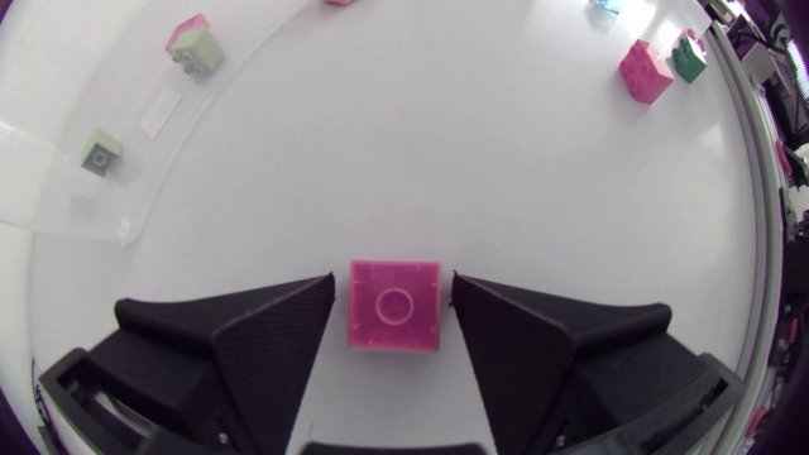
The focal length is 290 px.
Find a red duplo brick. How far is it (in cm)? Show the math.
Pixel: (395, 305)
Opposite edges: (347, 305), (440, 307)
Size in pixels = sqrt((440 - 347)**2 + (307 - 305)**2) = 93 px
True size ~ 3.2 cm
Distance = focal length * true size / size in pixels = 290 * 3.2 / 93 = 10.0 cm
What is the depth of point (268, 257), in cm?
12.5
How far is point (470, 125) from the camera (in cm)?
13.4
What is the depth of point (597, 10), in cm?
15.7
